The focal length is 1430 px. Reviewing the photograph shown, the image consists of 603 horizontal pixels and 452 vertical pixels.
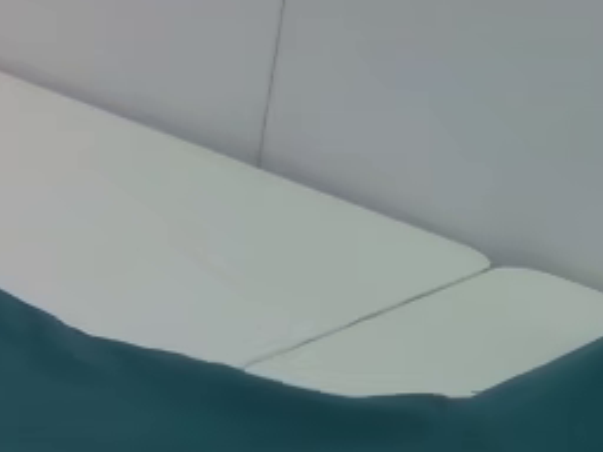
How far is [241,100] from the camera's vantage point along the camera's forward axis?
97.3 cm

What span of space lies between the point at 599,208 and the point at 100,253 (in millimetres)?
295

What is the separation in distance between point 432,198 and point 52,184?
234mm

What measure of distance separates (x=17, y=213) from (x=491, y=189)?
28.5 cm

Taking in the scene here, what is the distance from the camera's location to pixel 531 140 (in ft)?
2.81

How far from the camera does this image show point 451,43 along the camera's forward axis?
87.9 cm

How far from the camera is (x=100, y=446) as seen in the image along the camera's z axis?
1.764ft

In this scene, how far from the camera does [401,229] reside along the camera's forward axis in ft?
2.92

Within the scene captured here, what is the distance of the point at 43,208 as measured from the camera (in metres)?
0.80

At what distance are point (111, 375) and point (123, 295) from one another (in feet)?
0.34

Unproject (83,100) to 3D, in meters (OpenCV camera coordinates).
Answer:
(-0.155, -0.090, 1.044)

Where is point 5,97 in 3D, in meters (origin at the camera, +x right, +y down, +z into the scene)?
(-0.203, -0.088, 1.010)

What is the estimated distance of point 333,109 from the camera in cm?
93.4

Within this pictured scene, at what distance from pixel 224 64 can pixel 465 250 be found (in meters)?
0.22

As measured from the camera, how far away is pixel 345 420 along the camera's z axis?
0.58 m

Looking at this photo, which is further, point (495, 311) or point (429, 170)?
point (429, 170)

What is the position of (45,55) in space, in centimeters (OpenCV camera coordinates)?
(-18.3, -12.3, 105.6)

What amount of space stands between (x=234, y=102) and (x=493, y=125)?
19.5 centimetres

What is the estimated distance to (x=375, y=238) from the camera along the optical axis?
0.86 m
